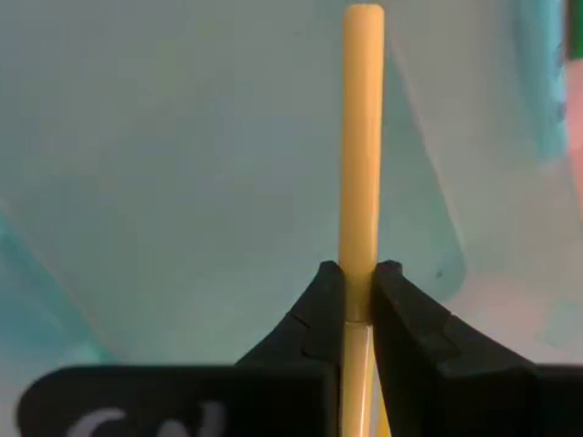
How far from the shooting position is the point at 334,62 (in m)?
0.17

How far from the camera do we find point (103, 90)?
0.15 m

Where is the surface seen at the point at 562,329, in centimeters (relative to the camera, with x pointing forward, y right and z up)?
(25.3, 18.2, -7.5)

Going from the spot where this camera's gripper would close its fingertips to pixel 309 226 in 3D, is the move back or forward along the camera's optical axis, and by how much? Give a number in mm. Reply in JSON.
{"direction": "forward", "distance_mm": 73}

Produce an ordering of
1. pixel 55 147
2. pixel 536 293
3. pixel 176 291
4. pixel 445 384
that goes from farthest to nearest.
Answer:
pixel 536 293
pixel 176 291
pixel 55 147
pixel 445 384

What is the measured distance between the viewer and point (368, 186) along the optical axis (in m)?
0.09

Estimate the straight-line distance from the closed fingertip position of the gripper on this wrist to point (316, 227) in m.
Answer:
0.07

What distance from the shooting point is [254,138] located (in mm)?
166

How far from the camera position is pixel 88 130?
0.484 feet

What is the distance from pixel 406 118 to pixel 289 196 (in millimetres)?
68

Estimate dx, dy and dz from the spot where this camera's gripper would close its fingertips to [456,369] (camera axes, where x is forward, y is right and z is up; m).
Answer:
(-0.055, 0.007, -0.003)

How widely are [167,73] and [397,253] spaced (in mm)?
134

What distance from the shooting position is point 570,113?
0.22 metres

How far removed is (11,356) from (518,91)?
262mm

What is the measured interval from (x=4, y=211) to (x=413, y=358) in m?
0.15

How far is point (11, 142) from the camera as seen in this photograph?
141 millimetres

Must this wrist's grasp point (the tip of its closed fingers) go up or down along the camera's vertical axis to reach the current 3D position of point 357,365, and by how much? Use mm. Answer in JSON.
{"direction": "down", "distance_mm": 18}

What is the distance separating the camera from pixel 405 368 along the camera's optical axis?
67 mm

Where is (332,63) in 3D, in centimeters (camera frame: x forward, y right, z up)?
(17.0, 1.8, 6.7)

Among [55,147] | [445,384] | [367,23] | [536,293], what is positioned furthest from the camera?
[536,293]

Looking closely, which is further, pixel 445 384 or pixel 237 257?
pixel 237 257

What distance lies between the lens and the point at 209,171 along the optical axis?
16.3cm

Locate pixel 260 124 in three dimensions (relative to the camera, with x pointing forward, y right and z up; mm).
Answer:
(166, -13, 40)

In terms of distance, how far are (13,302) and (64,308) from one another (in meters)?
0.02

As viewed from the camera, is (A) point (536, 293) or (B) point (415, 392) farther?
(A) point (536, 293)

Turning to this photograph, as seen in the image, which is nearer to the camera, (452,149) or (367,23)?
(367,23)

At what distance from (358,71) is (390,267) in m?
0.05
